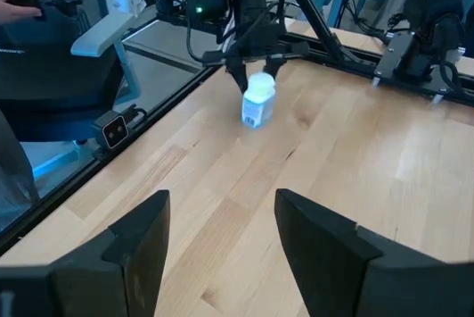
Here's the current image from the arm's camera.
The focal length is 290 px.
Question: quick check: the bottle @ (259, 95) left or right of the tool tip
Answer: Going by the photo, right.

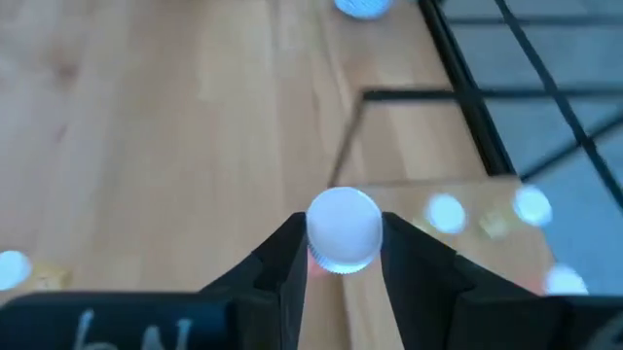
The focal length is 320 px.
Question: quick check: the white cap @ (16, 267) left or right of the tool tip
Answer: Going by the photo, left.

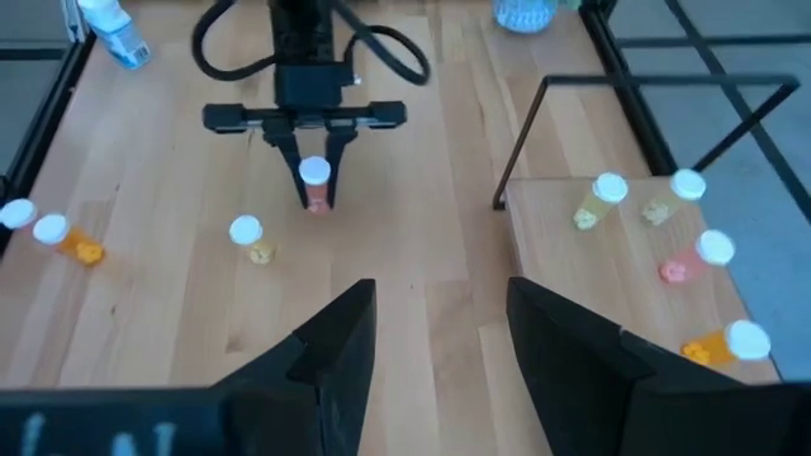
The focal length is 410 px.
Question: quick check: the white cap @ (748, 341) left or right of the tool tip
Answer: Going by the photo, right.

